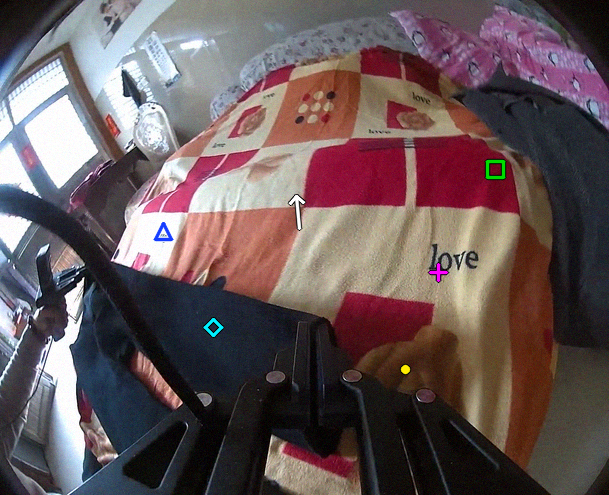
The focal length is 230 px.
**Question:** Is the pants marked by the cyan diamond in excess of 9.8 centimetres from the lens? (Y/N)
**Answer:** Y

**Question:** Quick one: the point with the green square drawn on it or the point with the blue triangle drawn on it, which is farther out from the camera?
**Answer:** the point with the blue triangle drawn on it

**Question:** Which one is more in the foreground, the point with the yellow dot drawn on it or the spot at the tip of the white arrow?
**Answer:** the point with the yellow dot drawn on it

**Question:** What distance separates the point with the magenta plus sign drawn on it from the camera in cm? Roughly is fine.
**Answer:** approx. 19 centimetres

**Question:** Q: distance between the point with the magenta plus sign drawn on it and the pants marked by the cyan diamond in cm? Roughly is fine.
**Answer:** approx. 23 centimetres

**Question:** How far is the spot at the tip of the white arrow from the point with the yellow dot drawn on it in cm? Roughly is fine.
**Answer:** approx. 23 centimetres

